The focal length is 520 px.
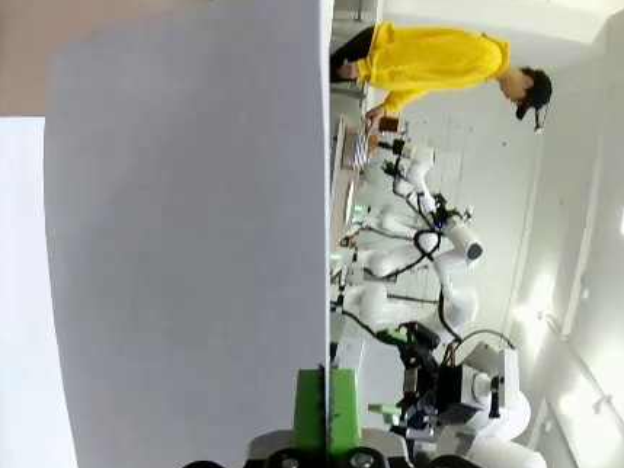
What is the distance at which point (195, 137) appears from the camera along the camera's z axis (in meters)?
0.172

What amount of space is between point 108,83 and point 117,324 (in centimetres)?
9.4

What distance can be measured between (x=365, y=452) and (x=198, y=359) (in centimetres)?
9.5

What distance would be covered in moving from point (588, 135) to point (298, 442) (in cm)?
367.8

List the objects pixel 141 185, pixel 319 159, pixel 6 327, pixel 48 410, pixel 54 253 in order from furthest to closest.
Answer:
1. pixel 48 410
2. pixel 6 327
3. pixel 54 253
4. pixel 141 185
5. pixel 319 159

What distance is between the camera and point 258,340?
17.2 cm

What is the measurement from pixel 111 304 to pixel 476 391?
1.785ft

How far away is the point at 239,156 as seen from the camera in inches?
6.55

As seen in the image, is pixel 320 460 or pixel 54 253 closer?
pixel 320 460

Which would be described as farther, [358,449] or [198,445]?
[198,445]

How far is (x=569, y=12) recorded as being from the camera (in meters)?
2.947

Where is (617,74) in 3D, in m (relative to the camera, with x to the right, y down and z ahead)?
(1.829, -0.969, 2.683)

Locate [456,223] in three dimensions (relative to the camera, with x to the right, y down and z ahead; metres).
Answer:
(0.519, -0.041, 1.841)

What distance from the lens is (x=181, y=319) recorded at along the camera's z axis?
18.3cm

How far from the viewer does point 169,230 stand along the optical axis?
0.592 ft

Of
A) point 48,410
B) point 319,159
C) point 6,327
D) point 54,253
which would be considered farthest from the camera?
point 48,410

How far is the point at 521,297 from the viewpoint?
4616 millimetres

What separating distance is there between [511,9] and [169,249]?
11.712ft

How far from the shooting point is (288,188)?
161 mm

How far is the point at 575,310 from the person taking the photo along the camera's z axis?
315.5 cm

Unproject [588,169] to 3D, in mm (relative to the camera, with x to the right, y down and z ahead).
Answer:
(1851, -446, 3168)

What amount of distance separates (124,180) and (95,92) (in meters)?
0.038

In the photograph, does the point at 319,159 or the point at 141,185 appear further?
the point at 141,185
